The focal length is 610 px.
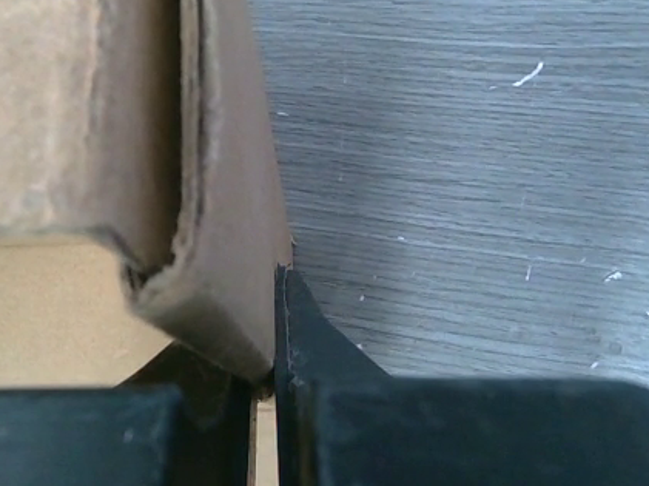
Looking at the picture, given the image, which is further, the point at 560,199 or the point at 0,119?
the point at 560,199

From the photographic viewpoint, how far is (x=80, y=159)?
0.062 meters

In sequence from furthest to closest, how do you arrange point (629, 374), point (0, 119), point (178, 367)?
point (629, 374)
point (178, 367)
point (0, 119)

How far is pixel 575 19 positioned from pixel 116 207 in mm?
196

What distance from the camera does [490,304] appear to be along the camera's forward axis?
0.211m

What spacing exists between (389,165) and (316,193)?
0.028 metres

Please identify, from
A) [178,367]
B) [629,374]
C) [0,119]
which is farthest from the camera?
[629,374]

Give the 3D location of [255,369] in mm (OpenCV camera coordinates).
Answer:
(-11, 20, 98)

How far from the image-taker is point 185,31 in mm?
81

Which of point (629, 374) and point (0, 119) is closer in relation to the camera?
point (0, 119)

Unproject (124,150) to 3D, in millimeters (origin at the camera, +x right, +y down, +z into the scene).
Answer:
(-23, -11, 67)

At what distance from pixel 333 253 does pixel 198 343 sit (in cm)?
14.2

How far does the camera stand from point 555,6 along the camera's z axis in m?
0.212

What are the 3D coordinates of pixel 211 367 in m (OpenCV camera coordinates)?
(-0.016, 0.018, 0.087)

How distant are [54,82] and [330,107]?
6.59 inches

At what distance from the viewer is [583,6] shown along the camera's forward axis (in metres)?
0.210

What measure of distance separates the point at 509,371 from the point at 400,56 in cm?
11.6

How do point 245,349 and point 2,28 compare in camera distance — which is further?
point 245,349

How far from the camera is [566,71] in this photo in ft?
0.689

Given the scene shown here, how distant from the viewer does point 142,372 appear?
8.6 cm

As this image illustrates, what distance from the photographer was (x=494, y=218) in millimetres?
212

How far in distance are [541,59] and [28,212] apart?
0.640 feet

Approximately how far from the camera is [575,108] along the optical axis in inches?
8.23
